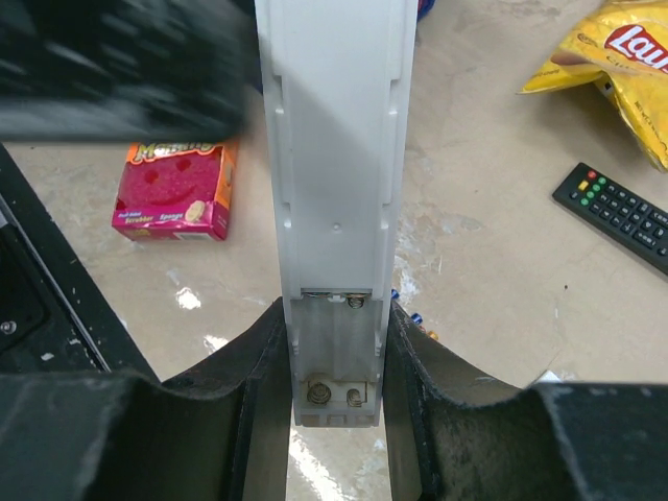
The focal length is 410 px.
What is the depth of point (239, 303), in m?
0.408
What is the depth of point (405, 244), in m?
0.411
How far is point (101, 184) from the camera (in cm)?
46.3
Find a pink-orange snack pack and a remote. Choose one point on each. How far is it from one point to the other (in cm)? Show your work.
Pink-orange snack pack: pixel (174, 190), depth ≈ 40.6 cm
Remote: pixel (627, 218), depth ≈ 38.0 cm
Difference in the image plane ≈ 43.4 cm
Depth difference = 40.6 - 38.0 = 2.6 cm
Straight-line distance = √(difference in the image plane² + depth difference²) = √(43.4² + 2.6²) = 43.5 cm
